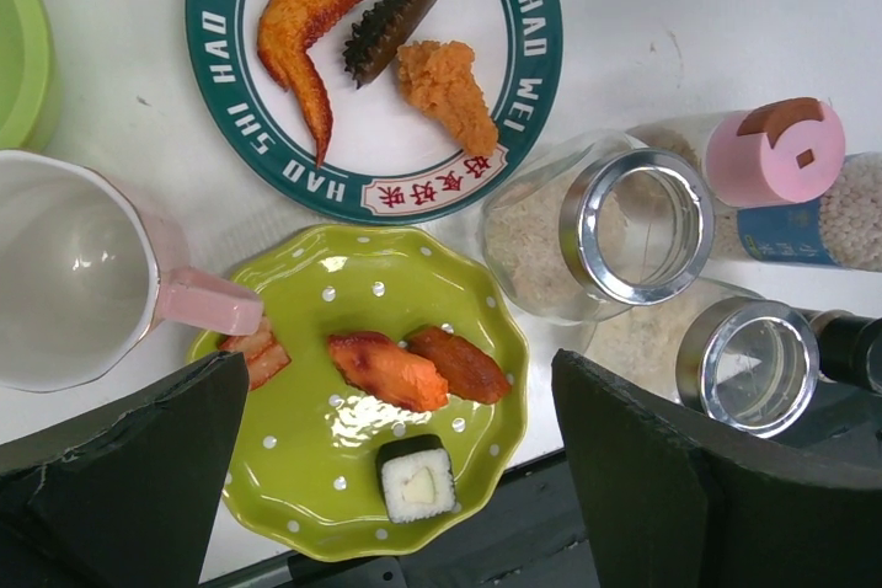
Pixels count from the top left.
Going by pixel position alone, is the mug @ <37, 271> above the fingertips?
Yes
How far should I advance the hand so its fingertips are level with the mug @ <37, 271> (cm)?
About 8.7 centimeters
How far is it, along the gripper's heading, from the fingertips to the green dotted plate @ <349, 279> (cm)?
About 12.1 centimeters
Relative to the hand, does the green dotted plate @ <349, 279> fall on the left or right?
Left
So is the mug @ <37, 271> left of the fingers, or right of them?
Left
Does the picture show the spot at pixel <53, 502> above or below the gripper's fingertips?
Below
